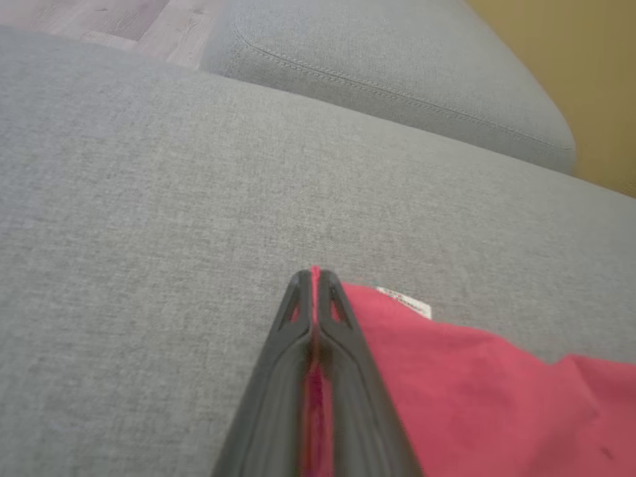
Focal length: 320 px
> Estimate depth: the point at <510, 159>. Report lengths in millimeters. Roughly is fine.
About 281 mm
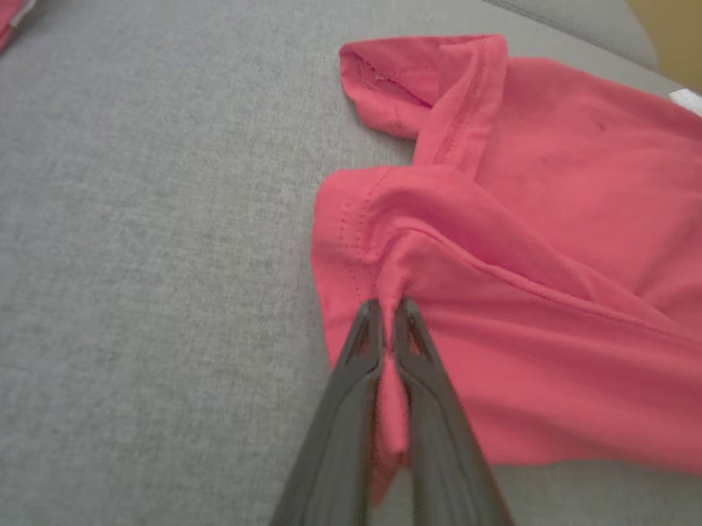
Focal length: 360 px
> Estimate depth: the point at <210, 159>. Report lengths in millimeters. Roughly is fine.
About 141 mm
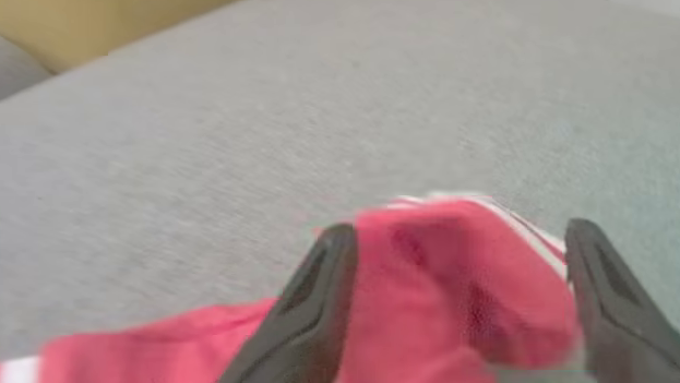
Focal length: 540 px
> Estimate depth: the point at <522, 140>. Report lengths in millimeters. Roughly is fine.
About 277 mm
